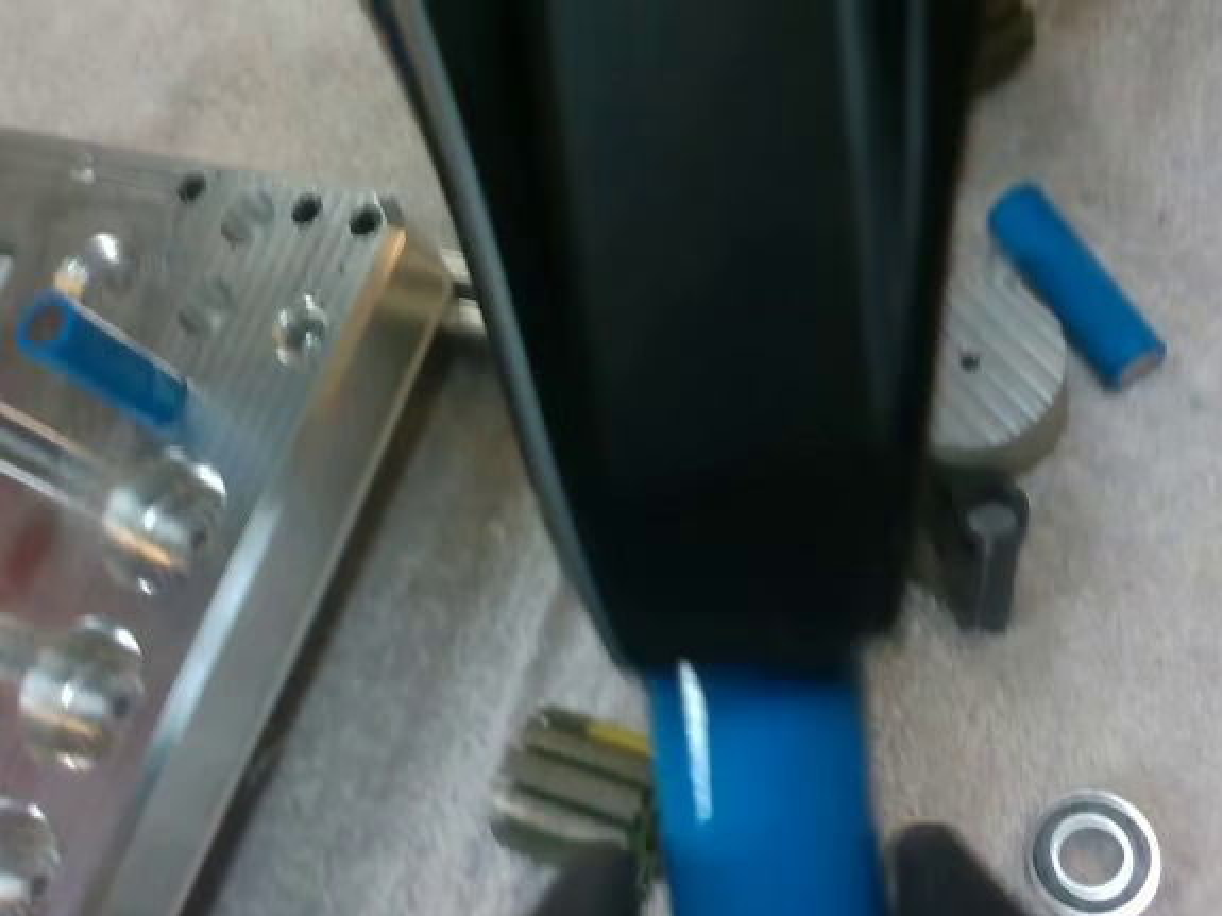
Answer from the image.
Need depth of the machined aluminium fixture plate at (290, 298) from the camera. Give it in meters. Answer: Around 0.368 meters.
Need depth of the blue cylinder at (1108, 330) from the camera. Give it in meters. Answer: Around 0.343 meters.
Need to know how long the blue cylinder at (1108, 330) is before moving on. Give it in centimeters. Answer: It's about 6.5 centimeters long.
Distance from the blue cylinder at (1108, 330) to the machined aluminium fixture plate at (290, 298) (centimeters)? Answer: 22.5 centimeters or so.
